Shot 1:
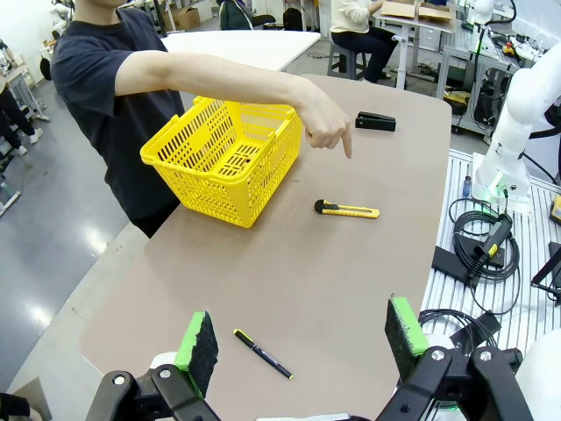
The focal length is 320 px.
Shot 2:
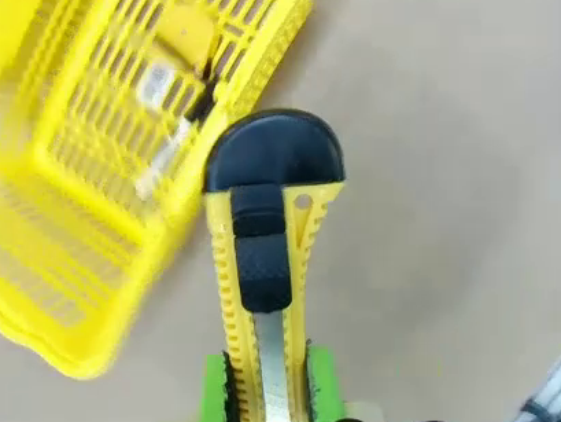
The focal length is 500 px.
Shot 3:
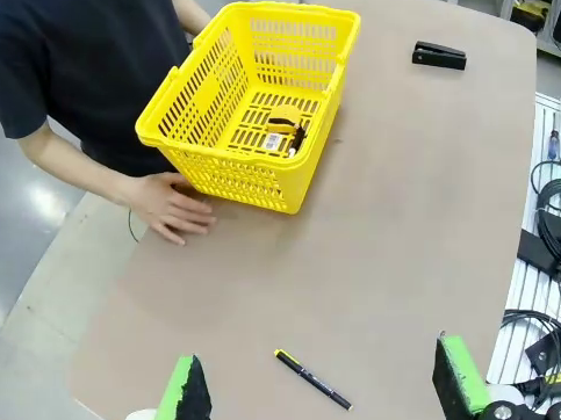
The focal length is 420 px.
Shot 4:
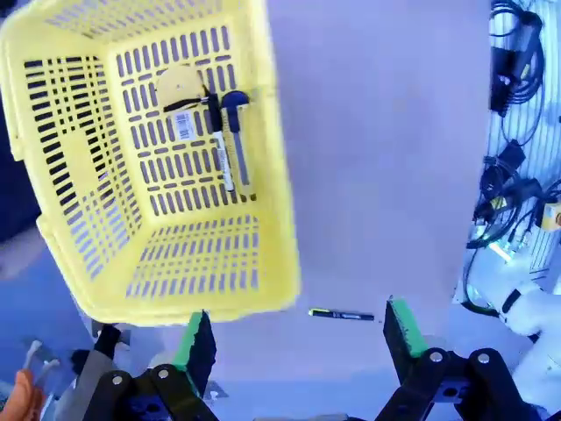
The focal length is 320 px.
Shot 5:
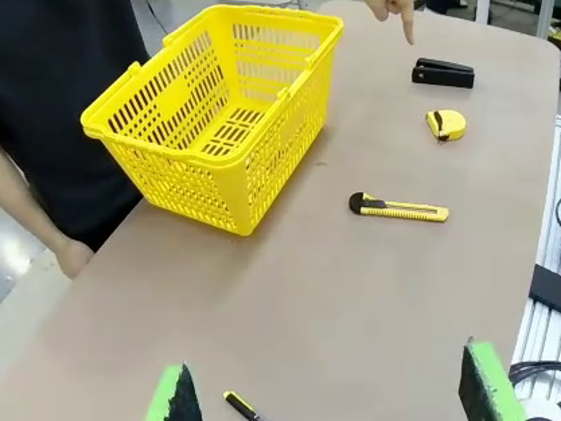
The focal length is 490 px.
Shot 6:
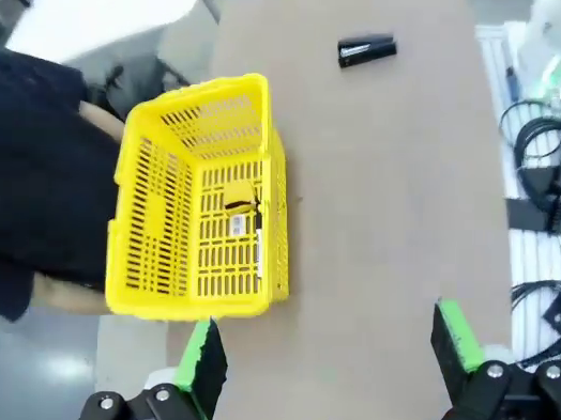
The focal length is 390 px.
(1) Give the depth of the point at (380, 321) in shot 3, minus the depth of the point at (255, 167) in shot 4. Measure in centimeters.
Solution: 14.1cm
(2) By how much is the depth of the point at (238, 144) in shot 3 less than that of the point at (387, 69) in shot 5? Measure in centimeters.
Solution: 15.3cm
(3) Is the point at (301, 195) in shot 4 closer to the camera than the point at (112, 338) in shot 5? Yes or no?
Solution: yes
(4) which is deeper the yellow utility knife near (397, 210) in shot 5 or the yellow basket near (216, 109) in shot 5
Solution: the yellow basket
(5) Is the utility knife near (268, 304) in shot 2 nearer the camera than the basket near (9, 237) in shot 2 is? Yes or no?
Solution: yes
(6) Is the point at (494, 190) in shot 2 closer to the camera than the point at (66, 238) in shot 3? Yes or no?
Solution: yes
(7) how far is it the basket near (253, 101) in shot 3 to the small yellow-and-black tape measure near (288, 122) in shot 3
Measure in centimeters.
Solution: around 10.2cm
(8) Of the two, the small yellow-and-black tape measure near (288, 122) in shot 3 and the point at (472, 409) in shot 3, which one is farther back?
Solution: the small yellow-and-black tape measure near (288, 122) in shot 3
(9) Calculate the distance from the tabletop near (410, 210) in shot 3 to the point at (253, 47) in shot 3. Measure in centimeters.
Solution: around 43.2cm
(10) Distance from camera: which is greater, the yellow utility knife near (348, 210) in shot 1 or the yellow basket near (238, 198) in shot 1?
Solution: the yellow utility knife
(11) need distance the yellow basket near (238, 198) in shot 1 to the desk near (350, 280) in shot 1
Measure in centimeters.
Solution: around 26.7cm
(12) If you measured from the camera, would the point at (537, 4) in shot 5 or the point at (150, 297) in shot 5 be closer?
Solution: the point at (150, 297) in shot 5
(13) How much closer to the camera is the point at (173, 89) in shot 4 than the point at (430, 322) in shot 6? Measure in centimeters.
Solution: 18.0cm
